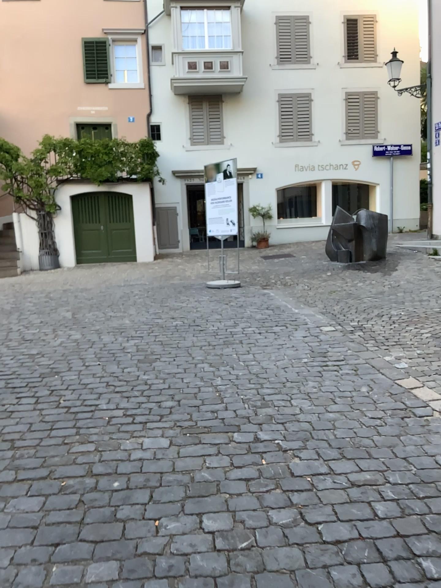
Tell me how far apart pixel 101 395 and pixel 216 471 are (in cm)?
140

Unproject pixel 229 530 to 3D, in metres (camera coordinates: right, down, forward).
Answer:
(0.04, 0.99, 2.01)

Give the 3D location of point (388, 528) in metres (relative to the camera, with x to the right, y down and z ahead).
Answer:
(0.69, 0.98, 2.01)

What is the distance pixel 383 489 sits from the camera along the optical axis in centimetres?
229

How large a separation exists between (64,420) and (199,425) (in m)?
0.88

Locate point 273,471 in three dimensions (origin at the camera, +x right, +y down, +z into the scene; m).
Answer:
(0.27, 0.92, 2.46)

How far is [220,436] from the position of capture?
2.86 meters

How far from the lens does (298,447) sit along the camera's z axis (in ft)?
8.84

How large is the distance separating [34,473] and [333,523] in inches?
58.6

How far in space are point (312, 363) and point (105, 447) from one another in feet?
6.65

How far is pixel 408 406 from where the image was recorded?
319cm

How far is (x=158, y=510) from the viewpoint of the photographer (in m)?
2.16

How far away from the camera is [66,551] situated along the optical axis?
1911 mm

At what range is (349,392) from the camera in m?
3.46

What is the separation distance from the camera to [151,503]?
2.22 meters

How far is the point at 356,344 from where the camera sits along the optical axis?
15.3ft
